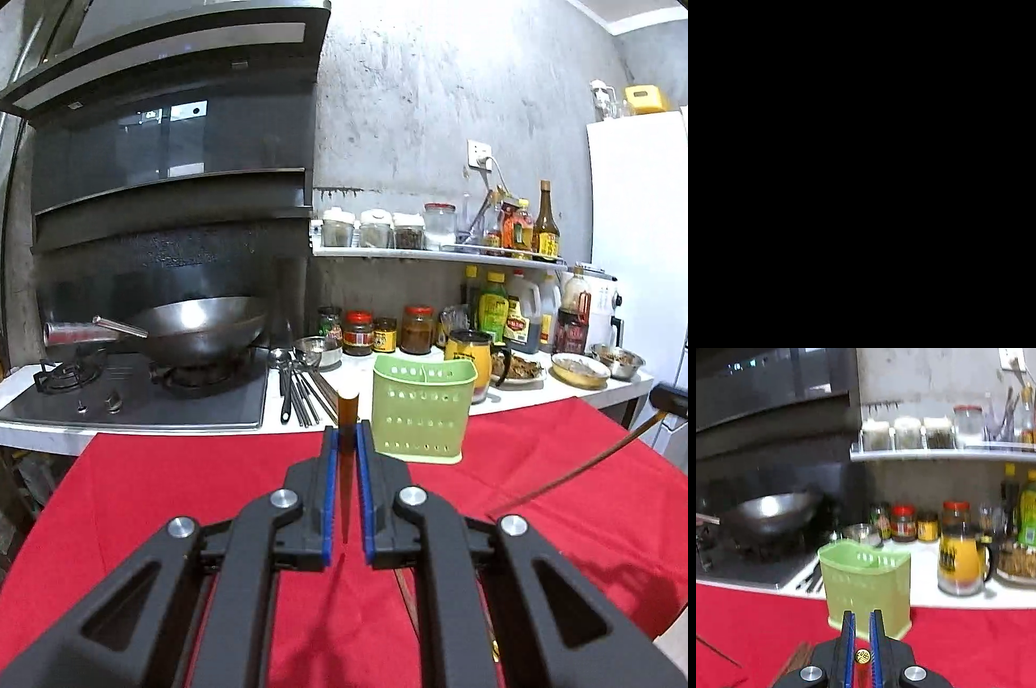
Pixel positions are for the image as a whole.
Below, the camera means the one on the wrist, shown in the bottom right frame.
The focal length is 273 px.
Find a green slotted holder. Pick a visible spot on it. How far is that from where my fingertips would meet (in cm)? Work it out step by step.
Where the fingertips would meet: pixel (863, 628), depth ≈ 12.9 cm
Green slotted holder: pixel (867, 587), depth ≈ 39.4 cm
Forward = object depth - fingertip depth = 39.4 - 12.9 = 26.5 cm
Right of the fingertips ≈ 0.8 cm
Down from the fingertips ≈ 1.4 cm
Total distance = √(forward² + right² + down²) = √(26.5² + 0.8² + 1.4²) = 26.5 cm
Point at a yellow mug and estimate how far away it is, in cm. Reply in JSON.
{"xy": [964, 560], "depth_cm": 49.8}
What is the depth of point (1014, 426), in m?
0.62
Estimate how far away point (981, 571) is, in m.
0.51
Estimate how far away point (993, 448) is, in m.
0.66
